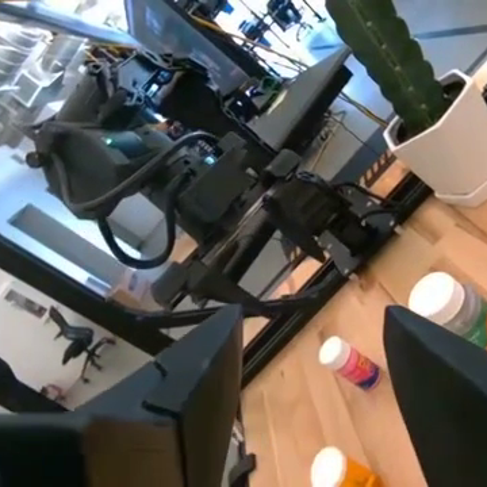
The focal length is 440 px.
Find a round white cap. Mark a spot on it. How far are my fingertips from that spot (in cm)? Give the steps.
Where the fingertips would meet: pixel (318, 322), depth ~ 10.9 cm
Round white cap: pixel (437, 292), depth ~ 40.4 cm
Ahead = object depth - fingertip depth = 40.4 - 10.9 = 29.5 cm
Right of the fingertips ~ 13.9 cm
Down from the fingertips ~ 2.3 cm
Total distance = sqrt(ahead**2 + right**2 + down**2) = sqrt(29.5**2 + 13.9**2 + 2.3**2) = 32.7 cm
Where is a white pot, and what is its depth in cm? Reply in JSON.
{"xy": [461, 156], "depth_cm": 56.2}
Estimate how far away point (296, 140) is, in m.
1.14
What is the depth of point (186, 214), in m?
0.37
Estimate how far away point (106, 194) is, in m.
0.32
